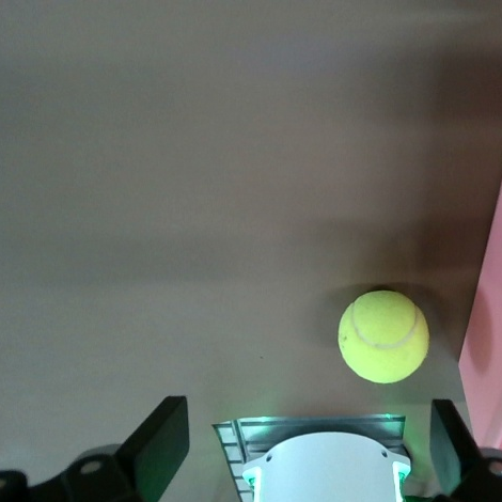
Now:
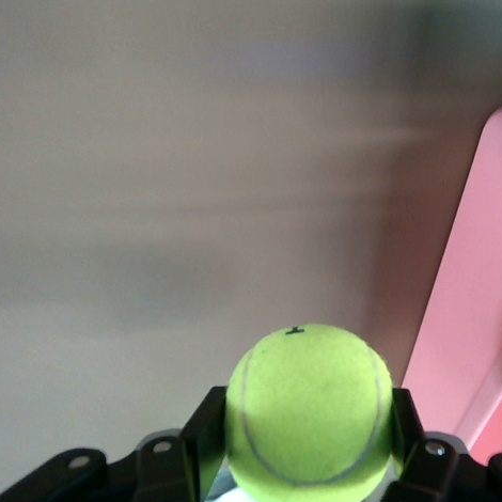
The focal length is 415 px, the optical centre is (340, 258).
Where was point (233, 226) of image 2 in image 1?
[289, 147]
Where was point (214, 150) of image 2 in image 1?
[270, 70]
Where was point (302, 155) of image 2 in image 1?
[345, 74]
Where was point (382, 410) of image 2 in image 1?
moved
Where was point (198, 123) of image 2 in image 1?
[256, 45]
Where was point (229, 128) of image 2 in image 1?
[281, 49]
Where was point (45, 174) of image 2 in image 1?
[145, 95]
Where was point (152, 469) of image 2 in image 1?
on the gripper
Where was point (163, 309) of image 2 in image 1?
[234, 231]
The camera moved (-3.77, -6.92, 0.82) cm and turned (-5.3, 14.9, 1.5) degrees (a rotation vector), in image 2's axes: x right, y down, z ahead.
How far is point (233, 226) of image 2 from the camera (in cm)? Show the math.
Match in image 1: (289, 147)
Lens distortion: small
Without the rotation = (289, 147) rotated by (5.3, -14.9, -1.5) degrees = (166, 98)
Shift in y = 98 − 226 = -128 px
Pixels from centre = 98 − 258 = -160 px
Depth = (focal length × move down − pixels from centre × move ahead) ÷ shift = (415 × (-6.92) − (-160) × 0.82) ÷ (-128) = (-2871.8 − (-131.2)) ÷ (-128) = -2740.6 ÷ (-128) = 21.4 cm
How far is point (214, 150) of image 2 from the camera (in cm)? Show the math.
Match in image 1: (270, 70)
Lens distortion: small
Without the rotation = (270, 70) rotated by (5.3, -14.9, -1.5) degrees = (138, 6)
Shift in y = 6 − 150 = -144 px
Pixels from centre = 6 − 258 = -252 px
Depth = (focal length × move down − pixels from centre × move ahead) ÷ shift = (415 × (-6.92) − (-252) × 0.82) ÷ (-144) = (-2871.8 − (-206.64)) ÷ (-144) = -2665.16 ÷ (-144) = 18.5 cm
